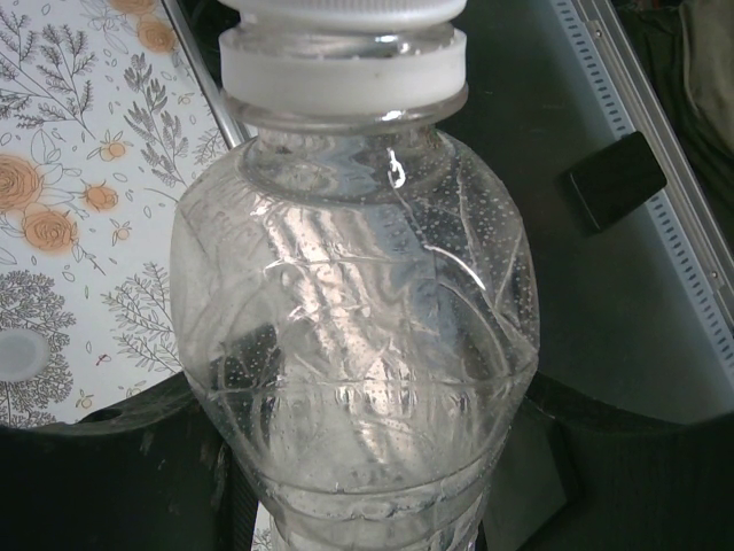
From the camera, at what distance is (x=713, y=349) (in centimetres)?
55.1

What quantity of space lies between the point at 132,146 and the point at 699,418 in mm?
644

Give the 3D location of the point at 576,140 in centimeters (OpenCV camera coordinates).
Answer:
(25.0, -15.9, 52.3)

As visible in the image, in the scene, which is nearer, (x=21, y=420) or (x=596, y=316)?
(x=21, y=420)

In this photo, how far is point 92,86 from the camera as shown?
0.327m

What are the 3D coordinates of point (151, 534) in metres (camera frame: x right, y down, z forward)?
(-0.034, 0.042, 0.072)

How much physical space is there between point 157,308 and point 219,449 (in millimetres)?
247

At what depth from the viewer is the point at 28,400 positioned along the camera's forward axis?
27.4 centimetres

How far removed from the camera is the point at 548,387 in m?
0.090

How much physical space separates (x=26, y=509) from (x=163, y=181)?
32.1 centimetres

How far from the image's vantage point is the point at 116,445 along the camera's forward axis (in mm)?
59

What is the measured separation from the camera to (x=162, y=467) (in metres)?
0.071

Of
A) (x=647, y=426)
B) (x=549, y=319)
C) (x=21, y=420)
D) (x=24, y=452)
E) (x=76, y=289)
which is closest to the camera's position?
(x=24, y=452)

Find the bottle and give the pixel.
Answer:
(356, 321)

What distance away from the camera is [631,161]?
1.824 feet

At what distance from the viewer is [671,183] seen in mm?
570

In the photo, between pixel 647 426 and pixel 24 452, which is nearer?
pixel 24 452

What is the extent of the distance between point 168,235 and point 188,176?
5.0 centimetres
